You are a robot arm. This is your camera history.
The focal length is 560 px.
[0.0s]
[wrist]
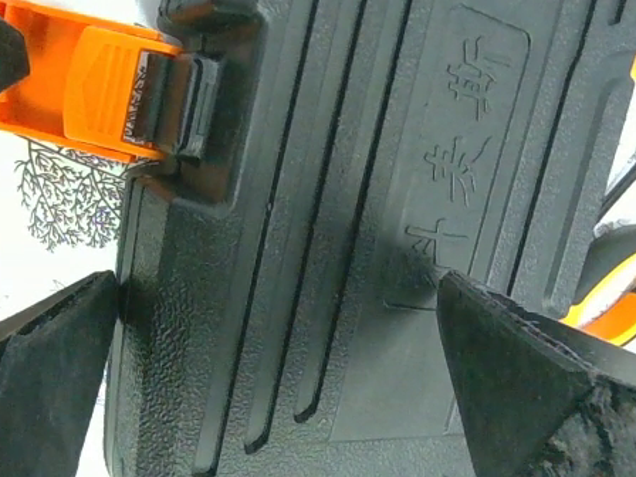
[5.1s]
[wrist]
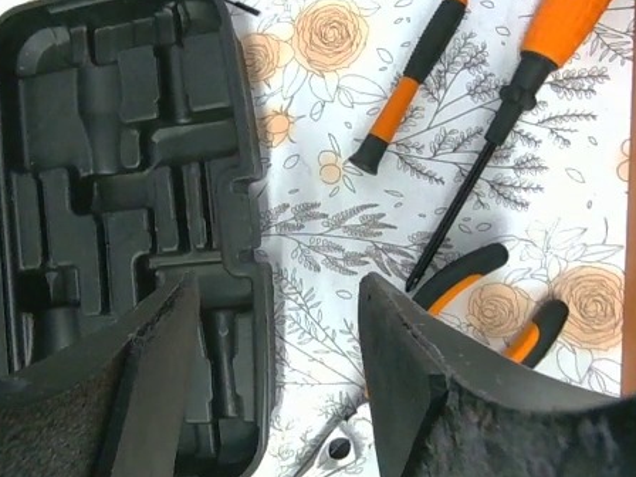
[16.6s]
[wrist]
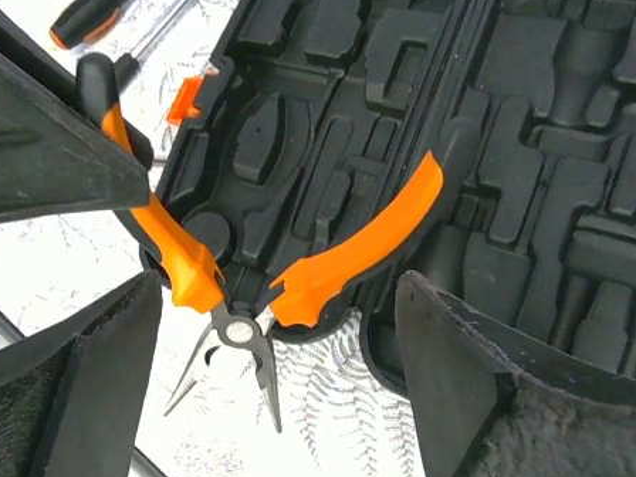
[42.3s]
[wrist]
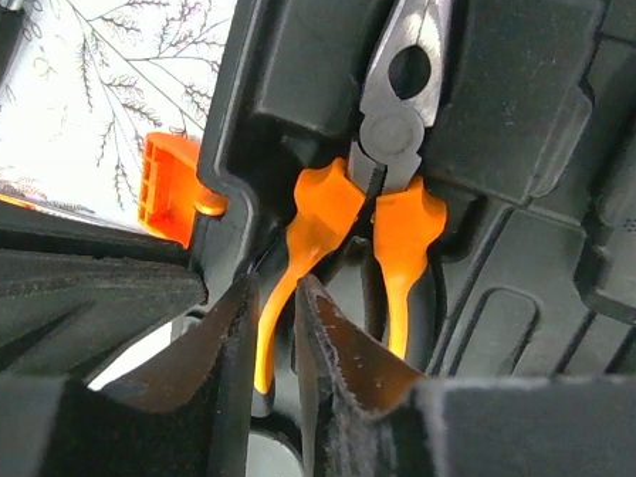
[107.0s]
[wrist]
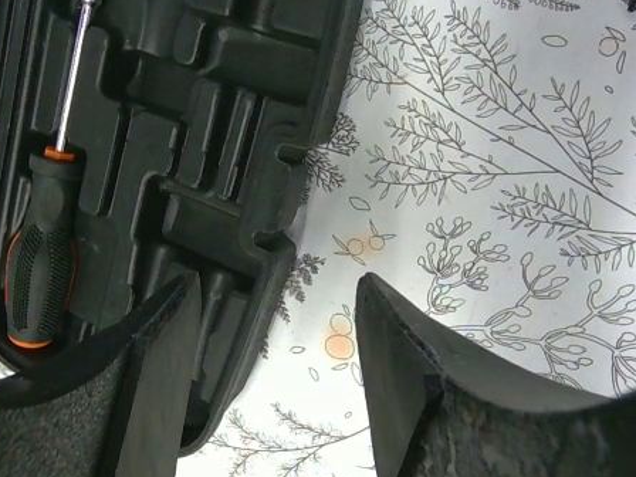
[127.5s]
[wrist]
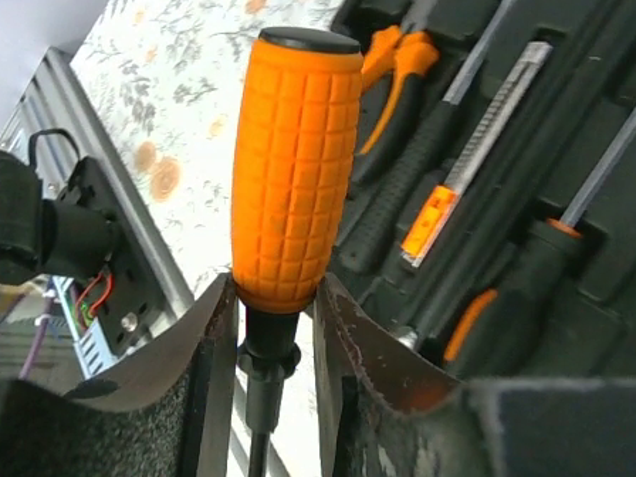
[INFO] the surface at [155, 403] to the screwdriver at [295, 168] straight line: 2.4 in.
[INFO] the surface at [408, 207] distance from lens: 11.7 in.
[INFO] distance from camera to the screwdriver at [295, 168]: 4.4 in.
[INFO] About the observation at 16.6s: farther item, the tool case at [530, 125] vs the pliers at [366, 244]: The tool case.
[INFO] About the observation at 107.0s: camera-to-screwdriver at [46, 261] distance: 9.7 in.
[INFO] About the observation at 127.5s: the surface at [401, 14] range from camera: 12.7 in.
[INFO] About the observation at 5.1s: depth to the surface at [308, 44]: 11.2 in.
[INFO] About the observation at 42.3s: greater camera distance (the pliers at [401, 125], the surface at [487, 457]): The pliers at [401, 125].
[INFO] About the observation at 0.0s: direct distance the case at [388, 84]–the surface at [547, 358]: 2.8 in.
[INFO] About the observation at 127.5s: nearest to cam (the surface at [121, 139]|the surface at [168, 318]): The surface at [168, 318].
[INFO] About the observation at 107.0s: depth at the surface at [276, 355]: 9.7 in.
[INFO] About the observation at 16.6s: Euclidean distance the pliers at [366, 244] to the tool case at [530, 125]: 6.5 in.
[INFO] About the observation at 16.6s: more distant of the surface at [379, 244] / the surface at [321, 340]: The surface at [321, 340].
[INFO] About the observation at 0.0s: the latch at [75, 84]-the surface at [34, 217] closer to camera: The latch at [75, 84].
